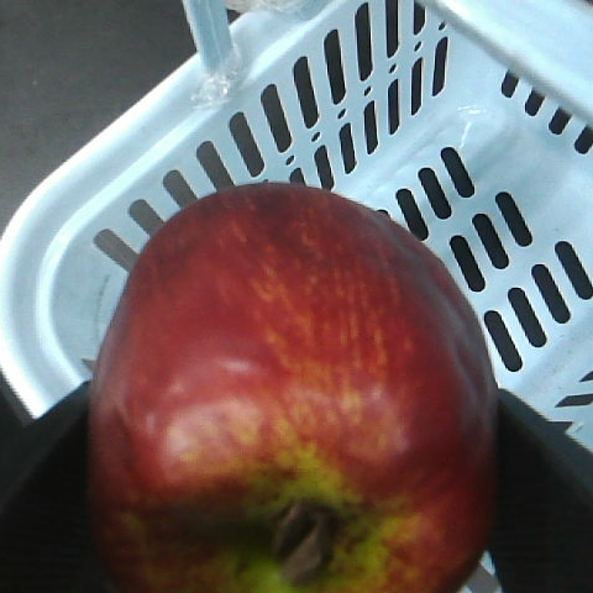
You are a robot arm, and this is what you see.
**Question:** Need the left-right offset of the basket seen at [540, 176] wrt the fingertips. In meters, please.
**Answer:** right: 0.134 m

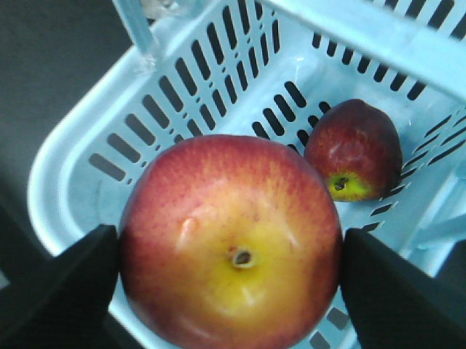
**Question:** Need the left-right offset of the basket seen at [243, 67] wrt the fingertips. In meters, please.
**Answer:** right: 0.011 m

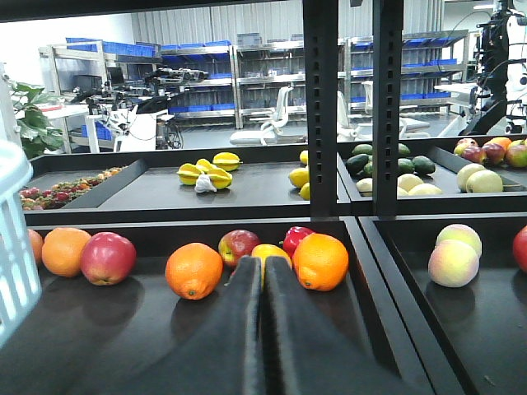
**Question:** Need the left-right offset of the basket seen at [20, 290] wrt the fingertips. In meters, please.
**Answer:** left: 0.220 m

